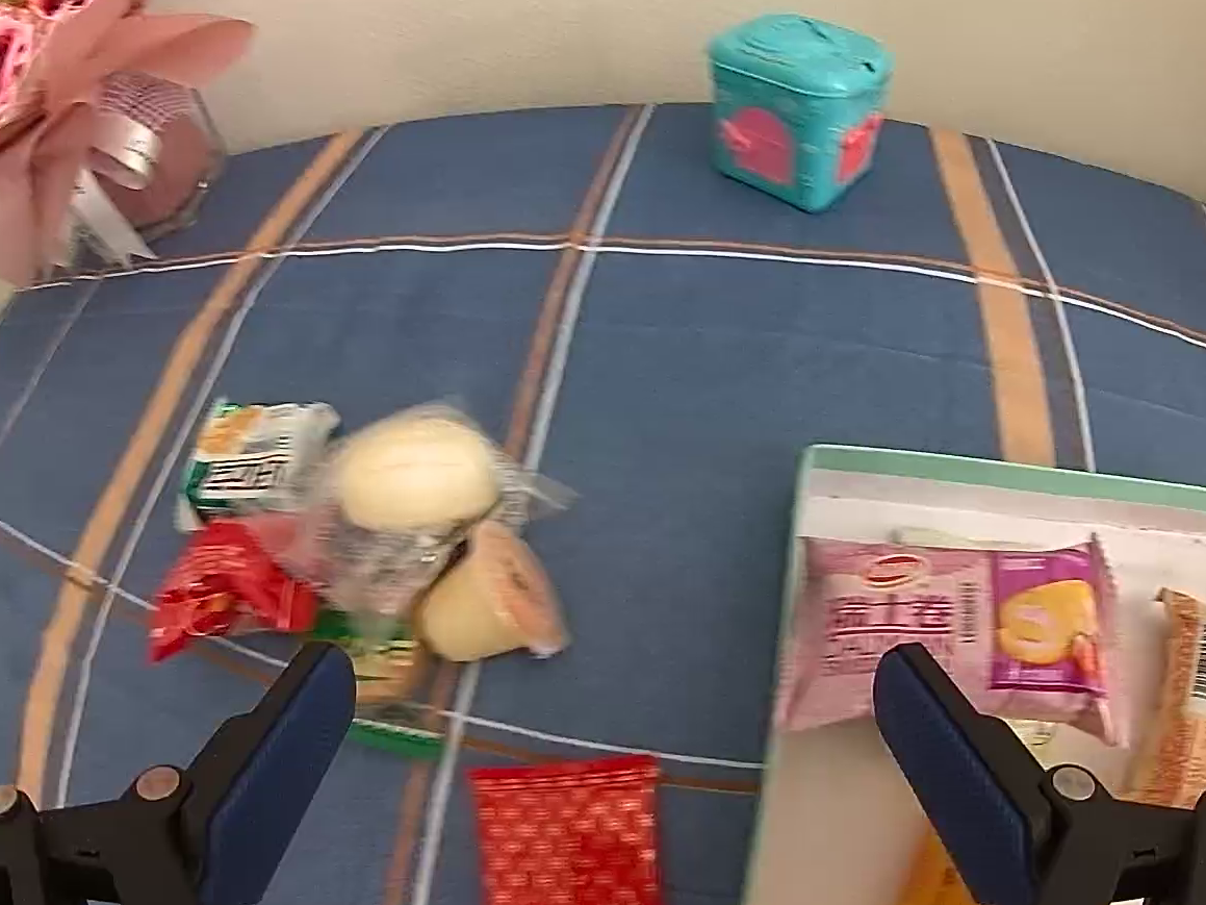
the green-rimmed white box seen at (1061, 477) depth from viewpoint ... 0.19 m
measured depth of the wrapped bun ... 0.20 m
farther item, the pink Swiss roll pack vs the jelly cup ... the jelly cup
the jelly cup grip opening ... 0.04 m
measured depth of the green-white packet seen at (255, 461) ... 0.24 m
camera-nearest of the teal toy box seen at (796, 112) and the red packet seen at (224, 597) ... the red packet
